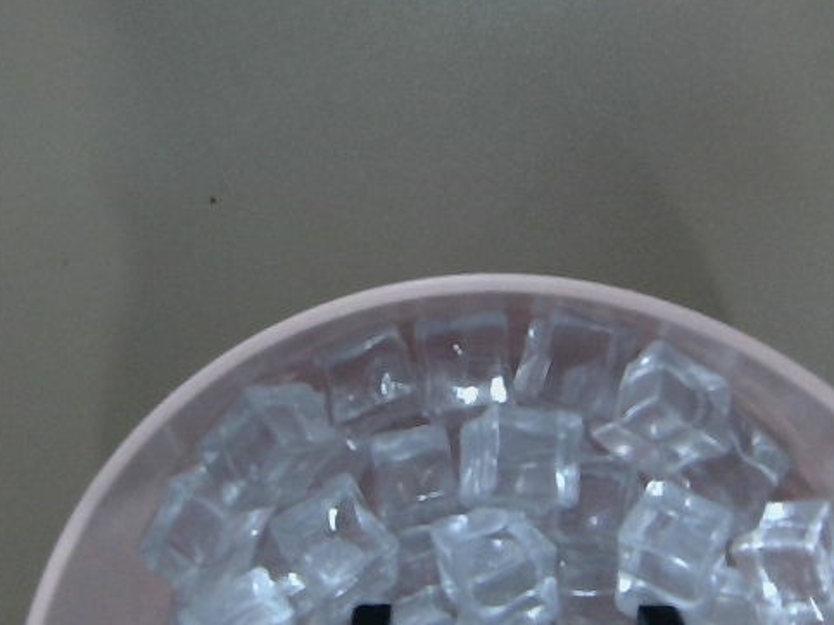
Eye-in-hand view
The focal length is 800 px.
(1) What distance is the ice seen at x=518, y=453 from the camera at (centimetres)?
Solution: From where the picture was taken, the ice seen at x=518, y=453 is about 18.6 centimetres away.
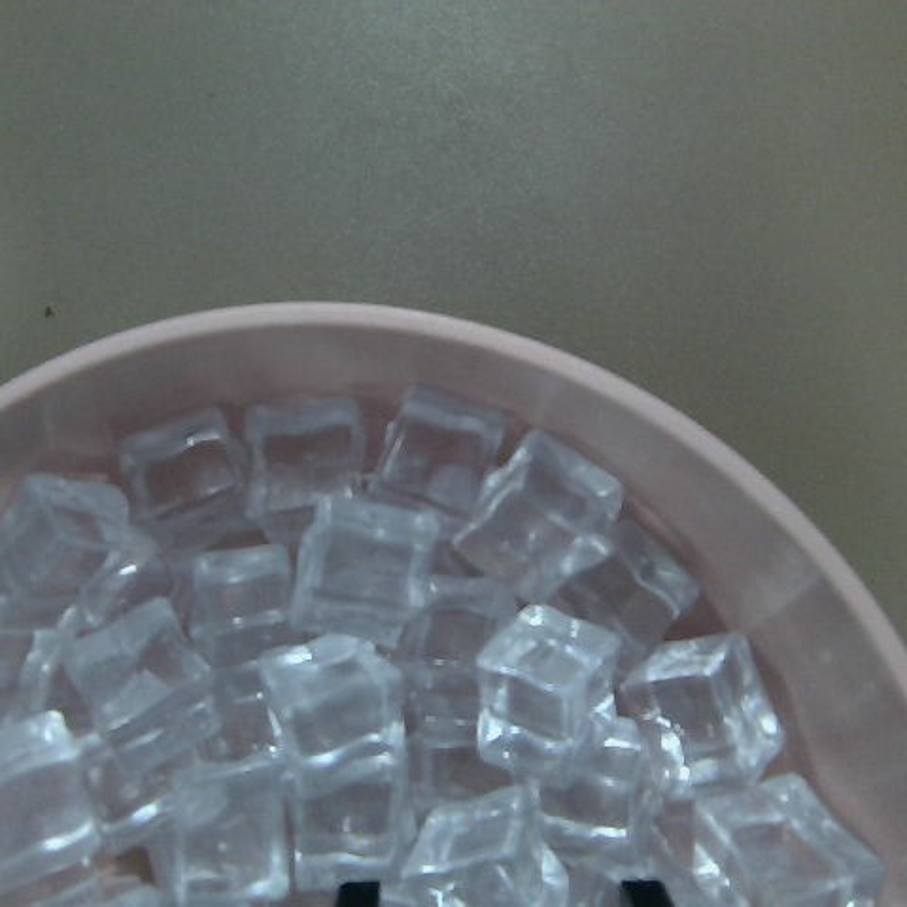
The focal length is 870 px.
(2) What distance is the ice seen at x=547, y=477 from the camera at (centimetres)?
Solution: From where the picture was taken, the ice seen at x=547, y=477 is about 19.6 centimetres away.
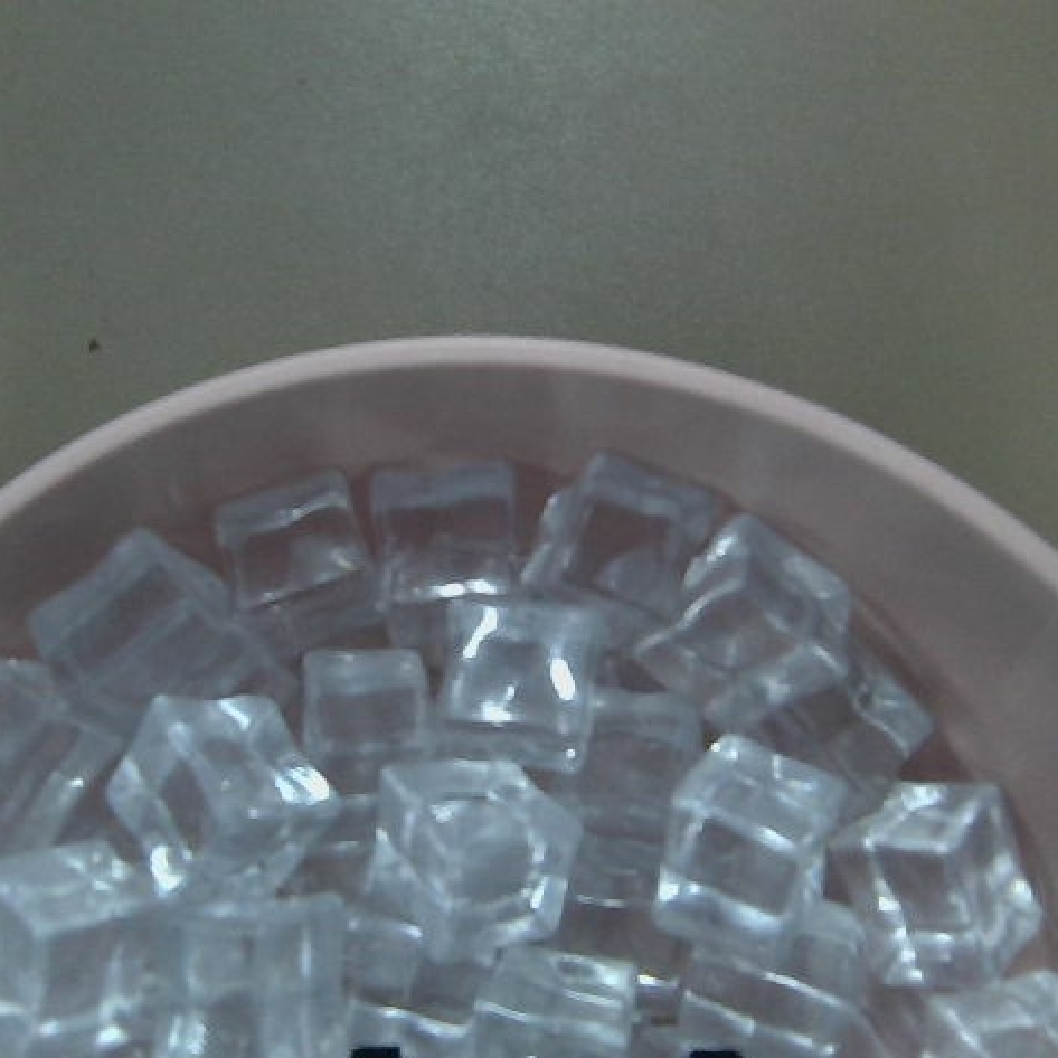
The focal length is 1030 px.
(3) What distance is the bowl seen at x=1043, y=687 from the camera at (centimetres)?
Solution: From where the picture was taken, the bowl seen at x=1043, y=687 is about 19.6 centimetres away.
